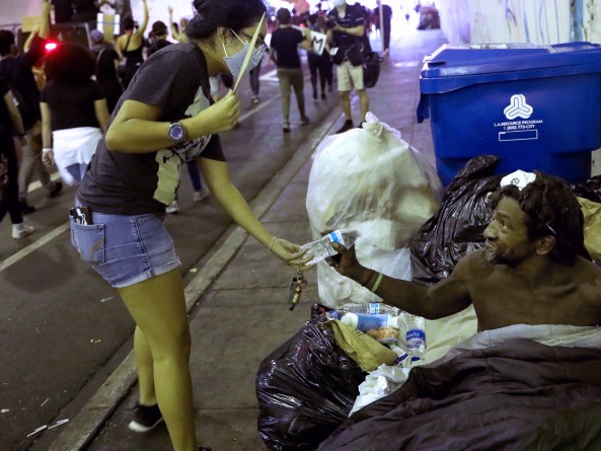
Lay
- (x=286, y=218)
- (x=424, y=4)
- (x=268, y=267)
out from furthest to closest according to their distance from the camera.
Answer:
(x=424, y=4), (x=286, y=218), (x=268, y=267)

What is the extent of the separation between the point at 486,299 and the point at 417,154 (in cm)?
204

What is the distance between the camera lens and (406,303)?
8.66 feet

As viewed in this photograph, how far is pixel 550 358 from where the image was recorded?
2300 millimetres

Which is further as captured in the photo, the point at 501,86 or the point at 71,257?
the point at 71,257

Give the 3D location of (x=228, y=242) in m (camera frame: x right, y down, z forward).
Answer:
(-0.57, 0.14, 6.15)

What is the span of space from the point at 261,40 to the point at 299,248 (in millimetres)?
757

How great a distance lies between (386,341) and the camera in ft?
11.6

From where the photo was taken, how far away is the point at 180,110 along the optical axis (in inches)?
104

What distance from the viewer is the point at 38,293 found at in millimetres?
5527

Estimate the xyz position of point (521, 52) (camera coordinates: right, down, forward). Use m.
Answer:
(1.24, -0.97, 4.32)

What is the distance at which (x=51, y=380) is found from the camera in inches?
166

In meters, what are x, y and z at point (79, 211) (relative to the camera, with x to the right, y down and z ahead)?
(-0.78, -0.05, 2.74)

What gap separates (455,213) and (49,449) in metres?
2.24

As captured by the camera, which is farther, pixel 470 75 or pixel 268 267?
pixel 268 267

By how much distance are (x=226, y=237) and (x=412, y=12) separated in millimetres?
46709

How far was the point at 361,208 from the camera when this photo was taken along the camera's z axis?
423 cm

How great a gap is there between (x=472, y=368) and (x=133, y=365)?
7.38 feet

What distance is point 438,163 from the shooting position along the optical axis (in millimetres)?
4623

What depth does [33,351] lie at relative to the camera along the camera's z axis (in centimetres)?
461

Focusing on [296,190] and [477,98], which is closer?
[477,98]

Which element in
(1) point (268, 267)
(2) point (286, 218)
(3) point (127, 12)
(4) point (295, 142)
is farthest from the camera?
(3) point (127, 12)

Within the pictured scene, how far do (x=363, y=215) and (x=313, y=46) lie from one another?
6841 millimetres
